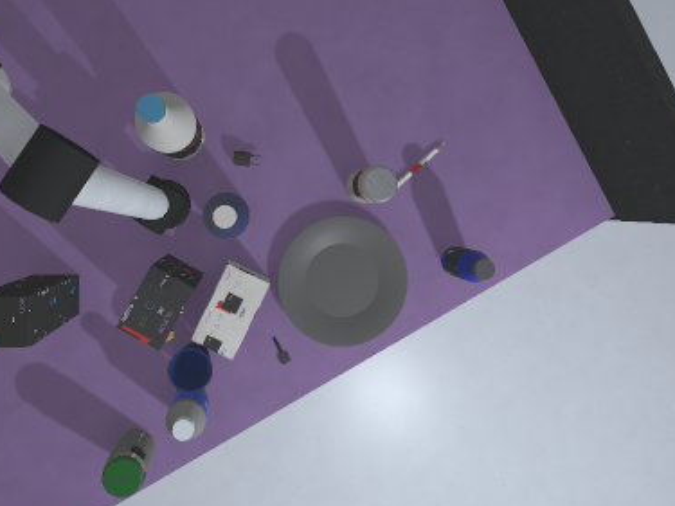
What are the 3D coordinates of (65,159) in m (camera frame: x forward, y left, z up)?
(0.485, 0.229, 0.079)

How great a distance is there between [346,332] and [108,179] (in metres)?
0.509

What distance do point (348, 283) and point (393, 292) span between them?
75 mm

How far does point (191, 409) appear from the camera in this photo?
879 millimetres

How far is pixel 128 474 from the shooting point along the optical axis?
2.807 feet

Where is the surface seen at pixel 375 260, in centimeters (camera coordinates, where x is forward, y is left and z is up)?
(99.3, -6.0, -1.1)

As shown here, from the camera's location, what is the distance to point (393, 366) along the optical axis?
174.5 cm

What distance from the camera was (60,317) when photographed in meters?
0.836

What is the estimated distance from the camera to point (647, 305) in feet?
6.053

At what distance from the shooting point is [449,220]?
1.012 metres

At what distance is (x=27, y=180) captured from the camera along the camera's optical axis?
1.573ft

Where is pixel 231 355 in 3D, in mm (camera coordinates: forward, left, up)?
(912, 163, -155)

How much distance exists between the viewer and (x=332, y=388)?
1.724 meters

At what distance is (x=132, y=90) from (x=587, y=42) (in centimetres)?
68.3

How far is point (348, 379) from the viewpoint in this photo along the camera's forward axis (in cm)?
172.8
